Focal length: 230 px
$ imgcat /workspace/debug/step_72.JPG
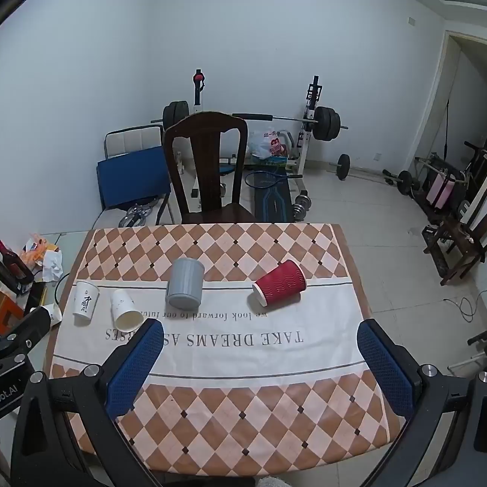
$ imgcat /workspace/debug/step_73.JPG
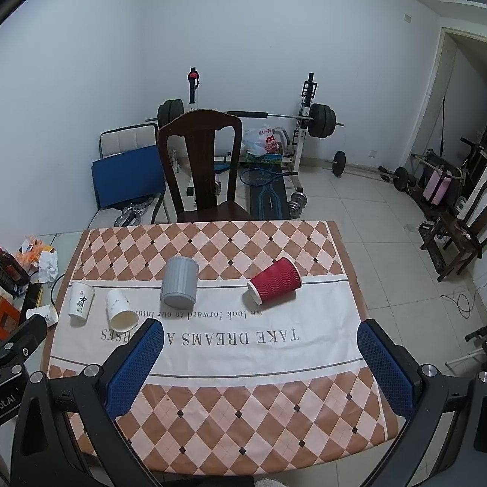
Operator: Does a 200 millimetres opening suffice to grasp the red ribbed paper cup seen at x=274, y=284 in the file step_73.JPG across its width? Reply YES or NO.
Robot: YES.
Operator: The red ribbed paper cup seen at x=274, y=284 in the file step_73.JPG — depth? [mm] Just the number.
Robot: 519
